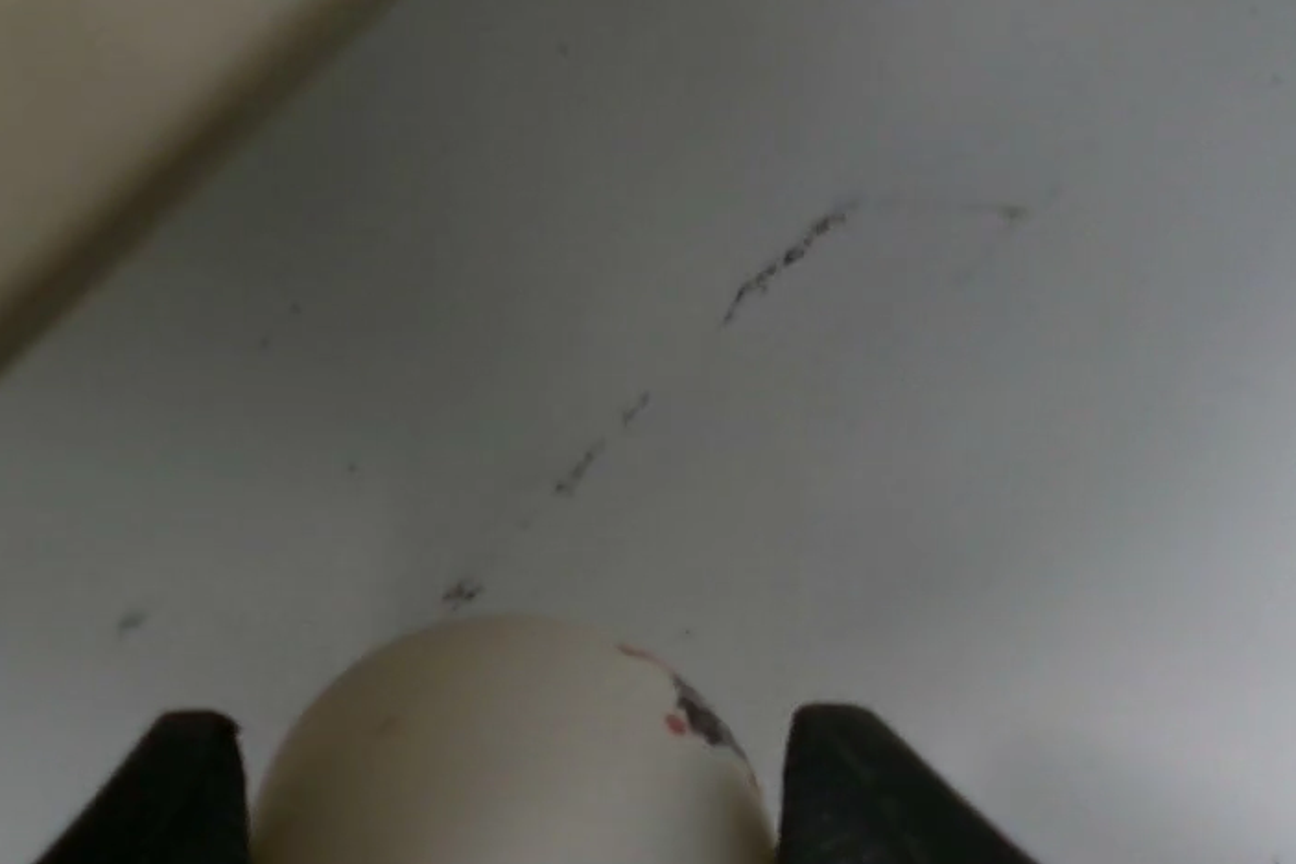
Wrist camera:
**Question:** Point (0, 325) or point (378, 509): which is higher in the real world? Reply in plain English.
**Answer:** It's point (0, 325).

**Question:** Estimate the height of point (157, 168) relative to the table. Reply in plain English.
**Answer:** Its height is 8.9 cm.

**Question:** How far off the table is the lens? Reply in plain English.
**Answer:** It's 15.0 cm up.

